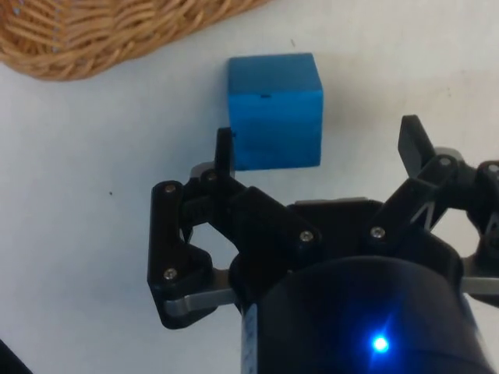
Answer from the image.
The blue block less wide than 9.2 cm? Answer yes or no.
Yes.
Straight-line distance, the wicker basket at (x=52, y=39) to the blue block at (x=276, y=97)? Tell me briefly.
Estimated: 11.1 cm.
